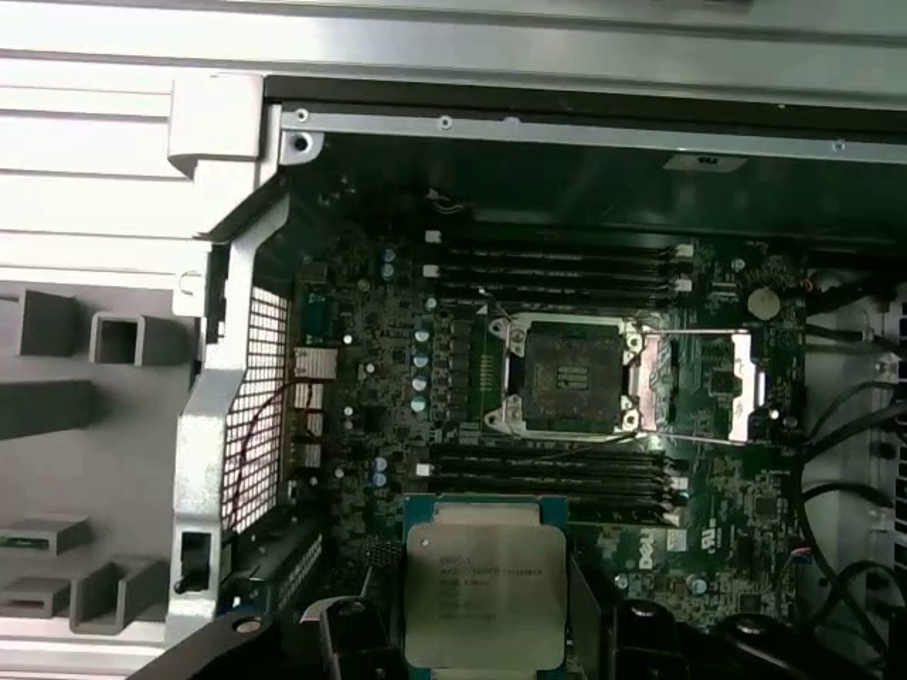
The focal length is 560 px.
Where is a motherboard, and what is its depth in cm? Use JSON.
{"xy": [593, 369], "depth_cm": 33.7}
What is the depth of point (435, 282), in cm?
33.7
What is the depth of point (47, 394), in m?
0.317
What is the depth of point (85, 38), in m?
0.368
